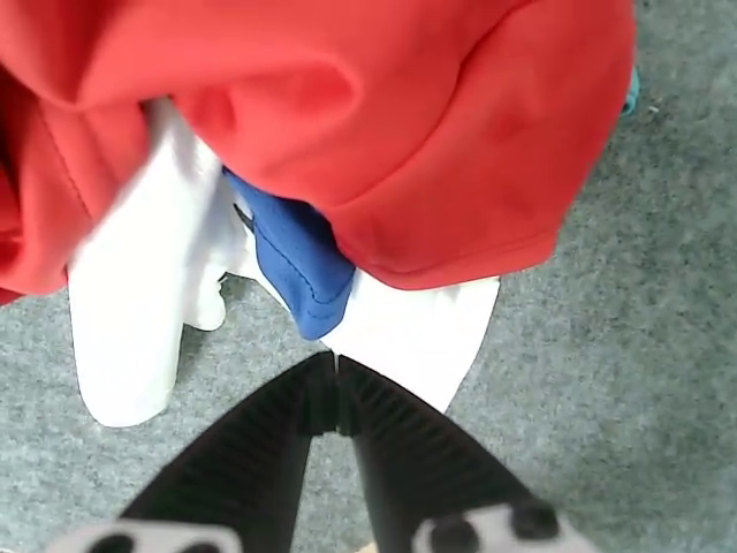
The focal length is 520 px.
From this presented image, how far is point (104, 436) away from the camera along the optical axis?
238mm

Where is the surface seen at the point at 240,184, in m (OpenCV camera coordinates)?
(-0.034, -0.024, 0.137)

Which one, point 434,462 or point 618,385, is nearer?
point 434,462

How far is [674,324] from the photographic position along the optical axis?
216mm

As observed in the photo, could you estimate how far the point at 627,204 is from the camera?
202 mm

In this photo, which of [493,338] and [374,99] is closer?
[374,99]

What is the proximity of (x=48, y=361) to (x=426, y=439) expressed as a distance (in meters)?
0.196

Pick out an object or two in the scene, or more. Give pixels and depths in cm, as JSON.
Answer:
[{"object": "blue shirt", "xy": [299, 259], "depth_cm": 14.5}, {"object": "white shirt", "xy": [127, 311], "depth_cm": 15.5}, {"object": "red shirt", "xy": [438, 138], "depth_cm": 11.9}]

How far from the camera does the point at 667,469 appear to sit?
23.6 centimetres

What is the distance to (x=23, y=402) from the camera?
0.763ft

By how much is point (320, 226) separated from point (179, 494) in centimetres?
8.0

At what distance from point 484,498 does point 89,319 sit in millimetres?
132

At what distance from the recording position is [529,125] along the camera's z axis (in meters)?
0.150

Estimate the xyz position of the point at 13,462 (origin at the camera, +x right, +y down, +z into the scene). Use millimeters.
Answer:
(-164, 85, 240)

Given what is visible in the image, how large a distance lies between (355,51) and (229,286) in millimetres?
151

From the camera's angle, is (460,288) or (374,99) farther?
(460,288)

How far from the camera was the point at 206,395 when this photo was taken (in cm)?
23.1

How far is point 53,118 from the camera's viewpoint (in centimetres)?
9.8
